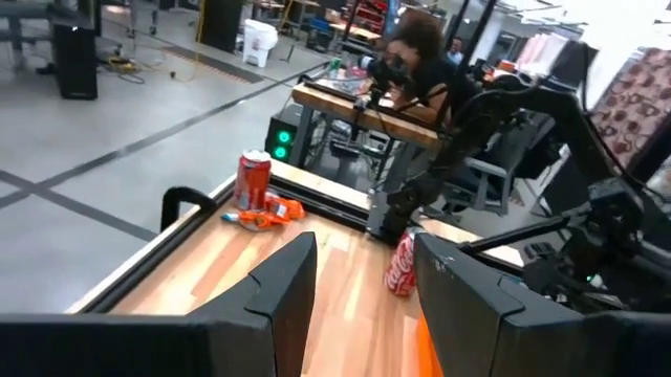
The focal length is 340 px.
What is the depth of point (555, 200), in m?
3.455
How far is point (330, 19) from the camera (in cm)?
572.2
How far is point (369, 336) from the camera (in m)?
0.541
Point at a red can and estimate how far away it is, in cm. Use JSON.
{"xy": [253, 179], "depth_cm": 68.2}
